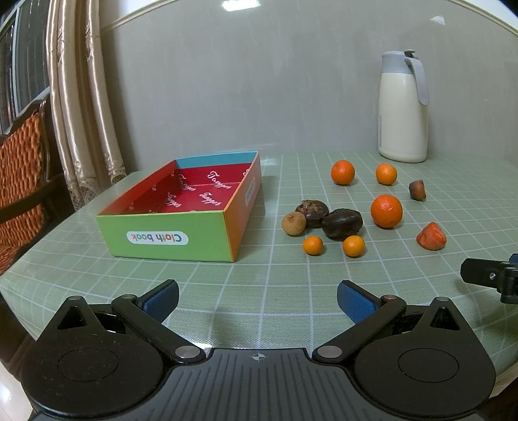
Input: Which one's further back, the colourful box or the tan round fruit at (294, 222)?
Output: The tan round fruit
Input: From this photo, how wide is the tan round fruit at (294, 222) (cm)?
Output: Around 2.7cm
